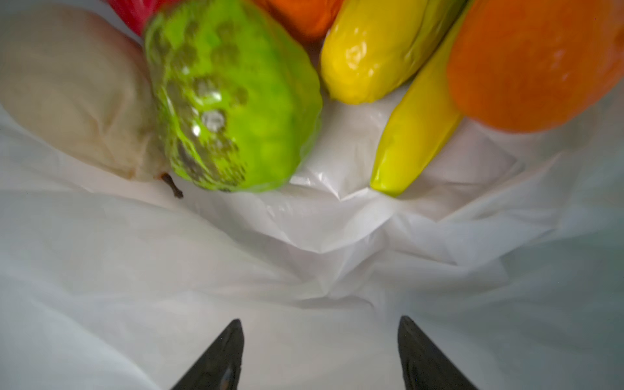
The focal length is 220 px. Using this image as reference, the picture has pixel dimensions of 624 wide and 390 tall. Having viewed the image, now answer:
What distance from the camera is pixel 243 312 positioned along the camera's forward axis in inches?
5.81

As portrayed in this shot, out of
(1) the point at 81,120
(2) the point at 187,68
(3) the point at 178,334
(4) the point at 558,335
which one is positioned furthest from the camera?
(3) the point at 178,334

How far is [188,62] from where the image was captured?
73mm

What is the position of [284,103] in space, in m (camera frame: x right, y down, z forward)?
(-0.012, -0.034, 0.081)

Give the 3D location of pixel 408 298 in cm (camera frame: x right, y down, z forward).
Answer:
(5.5, 5.4, 13.2)

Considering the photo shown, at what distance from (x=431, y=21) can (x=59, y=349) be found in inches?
12.41

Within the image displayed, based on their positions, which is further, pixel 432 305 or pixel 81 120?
pixel 432 305

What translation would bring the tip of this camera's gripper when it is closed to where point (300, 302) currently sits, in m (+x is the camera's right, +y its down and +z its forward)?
(-0.010, 0.010, 0.048)

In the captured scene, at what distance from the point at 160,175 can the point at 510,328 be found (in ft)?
0.705

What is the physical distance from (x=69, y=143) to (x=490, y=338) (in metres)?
0.234

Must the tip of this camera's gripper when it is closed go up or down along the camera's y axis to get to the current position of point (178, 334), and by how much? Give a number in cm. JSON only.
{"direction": "down", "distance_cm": 3.6}

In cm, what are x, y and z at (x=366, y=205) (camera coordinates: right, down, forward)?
(2.8, 0.1, 12.4)

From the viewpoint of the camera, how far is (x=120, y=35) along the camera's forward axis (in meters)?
0.105

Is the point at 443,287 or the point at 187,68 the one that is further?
the point at 443,287

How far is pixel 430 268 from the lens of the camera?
130mm

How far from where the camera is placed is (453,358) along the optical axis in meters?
0.129

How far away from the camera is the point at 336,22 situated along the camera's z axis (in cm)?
10.0

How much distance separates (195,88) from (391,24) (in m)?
0.082

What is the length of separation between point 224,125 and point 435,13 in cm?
10.0

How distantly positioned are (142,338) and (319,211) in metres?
0.157

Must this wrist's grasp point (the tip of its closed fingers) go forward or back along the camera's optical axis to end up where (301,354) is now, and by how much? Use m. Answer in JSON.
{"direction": "forward", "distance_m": 0.048}

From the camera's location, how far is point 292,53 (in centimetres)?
8.9

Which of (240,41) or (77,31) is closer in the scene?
(240,41)

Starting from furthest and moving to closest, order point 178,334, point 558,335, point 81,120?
point 178,334 > point 558,335 > point 81,120

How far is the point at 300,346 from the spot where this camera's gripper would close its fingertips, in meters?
0.062

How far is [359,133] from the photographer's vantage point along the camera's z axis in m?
0.133

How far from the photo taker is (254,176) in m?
0.089
